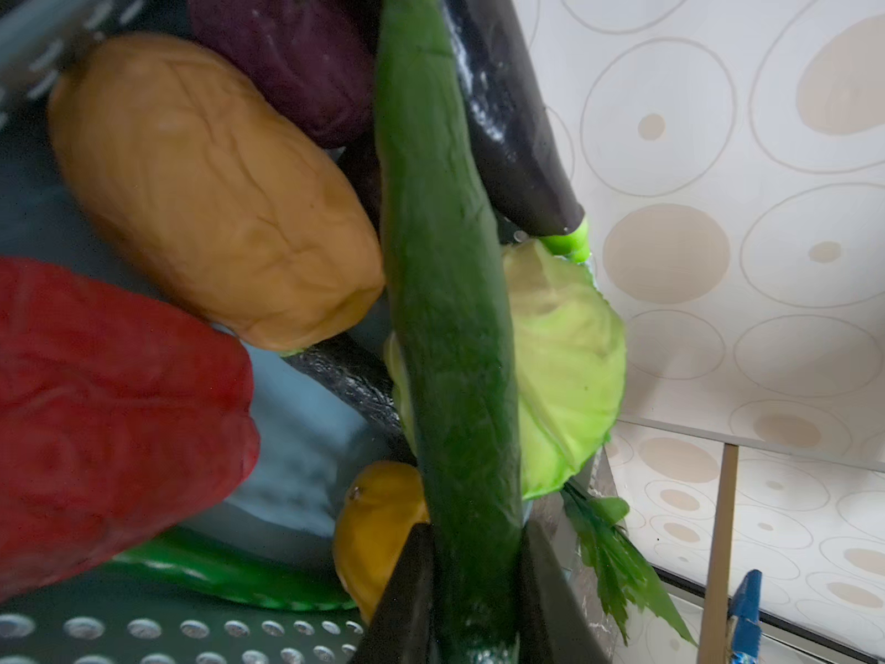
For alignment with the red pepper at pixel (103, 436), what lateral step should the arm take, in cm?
6.5 centimetres left.
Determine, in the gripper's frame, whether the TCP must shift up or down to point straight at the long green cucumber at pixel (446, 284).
Up.
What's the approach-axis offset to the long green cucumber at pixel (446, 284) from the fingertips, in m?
0.005 metres.
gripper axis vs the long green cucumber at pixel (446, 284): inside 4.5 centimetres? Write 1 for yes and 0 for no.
0
